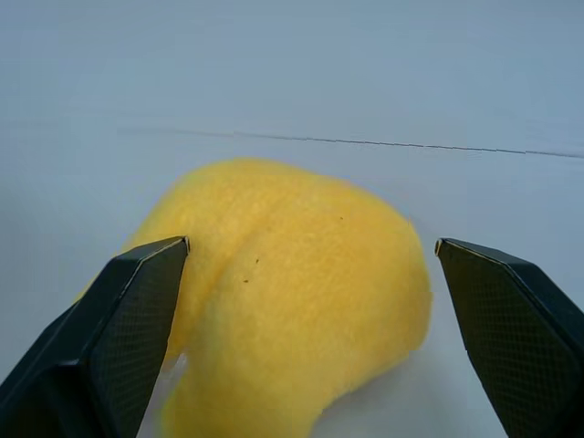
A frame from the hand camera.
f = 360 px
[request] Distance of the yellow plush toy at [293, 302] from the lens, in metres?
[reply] Roughly 0.086 metres.
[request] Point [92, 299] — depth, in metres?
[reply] Maybe 0.063 metres.
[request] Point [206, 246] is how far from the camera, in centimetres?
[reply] Approximately 9.5 centimetres.
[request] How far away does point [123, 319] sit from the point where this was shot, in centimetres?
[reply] About 6.4 centimetres from the camera.
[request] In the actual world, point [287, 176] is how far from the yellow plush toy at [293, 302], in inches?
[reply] My estimate is 1.5 inches.
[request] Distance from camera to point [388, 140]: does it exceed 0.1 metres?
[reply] Yes.
